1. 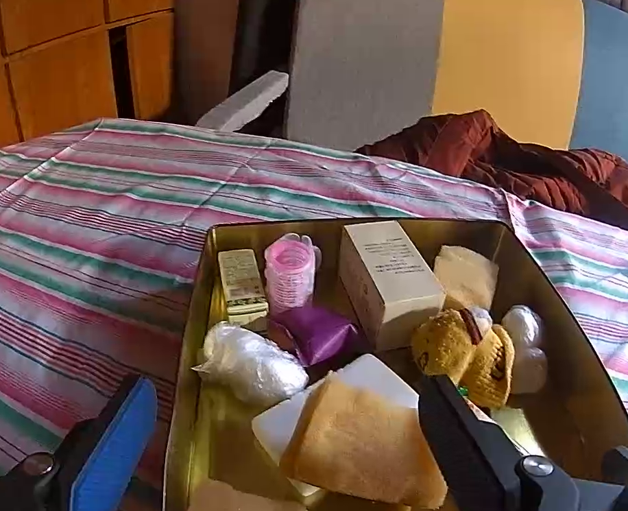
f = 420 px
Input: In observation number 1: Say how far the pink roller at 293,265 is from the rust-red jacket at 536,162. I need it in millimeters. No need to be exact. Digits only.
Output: 546
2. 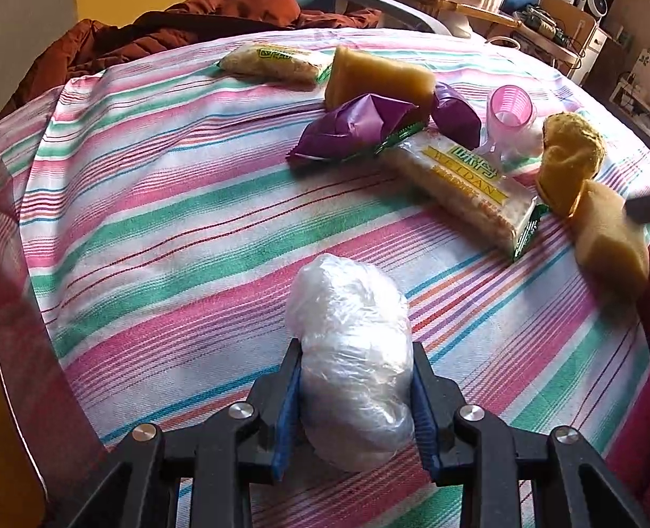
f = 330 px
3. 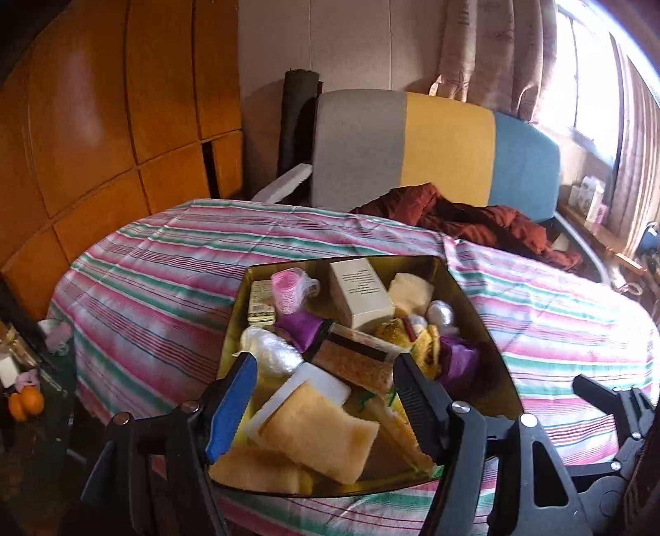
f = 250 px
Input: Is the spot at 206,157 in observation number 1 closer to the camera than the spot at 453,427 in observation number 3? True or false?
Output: False.
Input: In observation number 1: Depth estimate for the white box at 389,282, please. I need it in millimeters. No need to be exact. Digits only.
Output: 300
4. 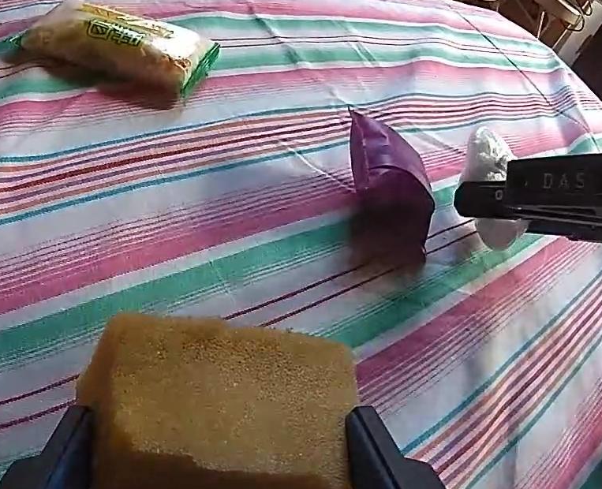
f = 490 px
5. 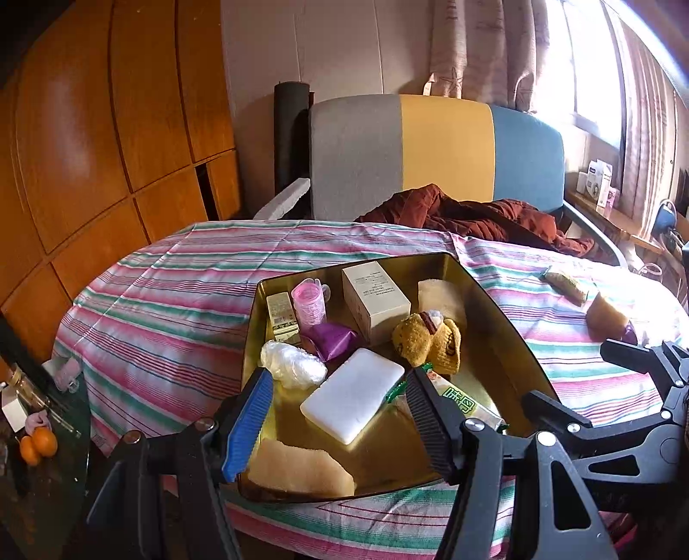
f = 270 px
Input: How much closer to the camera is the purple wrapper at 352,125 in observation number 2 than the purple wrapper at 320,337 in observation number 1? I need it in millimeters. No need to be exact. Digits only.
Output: 126
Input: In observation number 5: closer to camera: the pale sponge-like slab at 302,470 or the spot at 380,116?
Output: pale sponge-like slab at 302,470
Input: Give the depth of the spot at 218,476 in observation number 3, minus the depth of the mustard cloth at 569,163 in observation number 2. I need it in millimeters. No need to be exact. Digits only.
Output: -48
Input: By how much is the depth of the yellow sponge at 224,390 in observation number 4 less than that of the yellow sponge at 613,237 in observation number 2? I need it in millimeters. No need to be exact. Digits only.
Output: 34
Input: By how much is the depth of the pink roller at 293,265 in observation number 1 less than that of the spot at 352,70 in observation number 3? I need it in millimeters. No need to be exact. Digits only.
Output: 594
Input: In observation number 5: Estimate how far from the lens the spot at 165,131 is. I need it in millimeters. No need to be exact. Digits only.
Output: 714
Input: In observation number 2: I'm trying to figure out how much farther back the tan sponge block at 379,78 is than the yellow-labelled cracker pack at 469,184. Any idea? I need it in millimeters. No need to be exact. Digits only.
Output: 29
